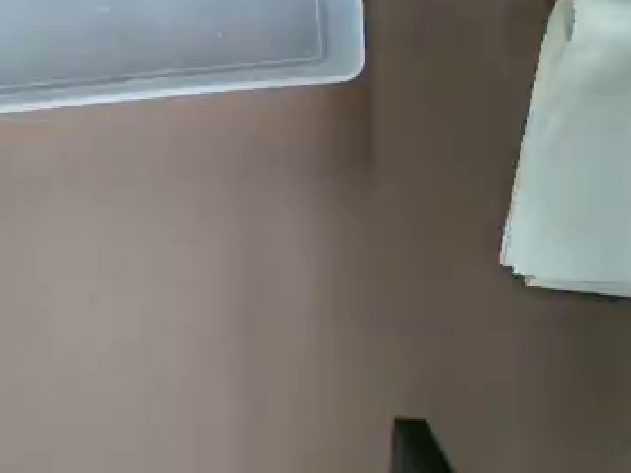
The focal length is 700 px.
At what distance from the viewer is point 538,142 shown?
0.580m

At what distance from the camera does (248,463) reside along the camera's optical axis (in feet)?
2.040

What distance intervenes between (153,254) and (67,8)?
21.1cm

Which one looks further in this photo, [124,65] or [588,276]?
[588,276]

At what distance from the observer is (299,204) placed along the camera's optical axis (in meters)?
0.577

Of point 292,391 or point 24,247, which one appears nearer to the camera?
point 24,247

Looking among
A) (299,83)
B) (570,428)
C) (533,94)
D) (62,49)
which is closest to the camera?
(299,83)

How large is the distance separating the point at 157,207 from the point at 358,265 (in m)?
0.174

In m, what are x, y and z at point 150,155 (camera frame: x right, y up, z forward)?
(-0.135, 0.066, 0.555)

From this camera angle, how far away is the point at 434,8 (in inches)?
21.91

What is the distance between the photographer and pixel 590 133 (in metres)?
0.578

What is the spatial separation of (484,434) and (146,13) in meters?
0.459

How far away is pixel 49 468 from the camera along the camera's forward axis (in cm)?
60.3

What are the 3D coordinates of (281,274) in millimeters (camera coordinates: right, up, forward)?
(-30, -31, 588)

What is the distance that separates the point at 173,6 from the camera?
0.536m

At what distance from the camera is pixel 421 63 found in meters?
0.565

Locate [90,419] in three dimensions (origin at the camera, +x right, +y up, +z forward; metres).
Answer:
(-0.196, -0.161, 0.597)

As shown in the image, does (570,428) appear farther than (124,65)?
Yes

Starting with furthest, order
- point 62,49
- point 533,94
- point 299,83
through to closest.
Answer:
point 533,94, point 62,49, point 299,83

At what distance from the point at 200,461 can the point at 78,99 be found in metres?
0.337

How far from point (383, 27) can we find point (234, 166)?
16.2 cm

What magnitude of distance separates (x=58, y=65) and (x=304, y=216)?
9.26 inches

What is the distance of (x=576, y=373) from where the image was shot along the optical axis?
0.637 metres
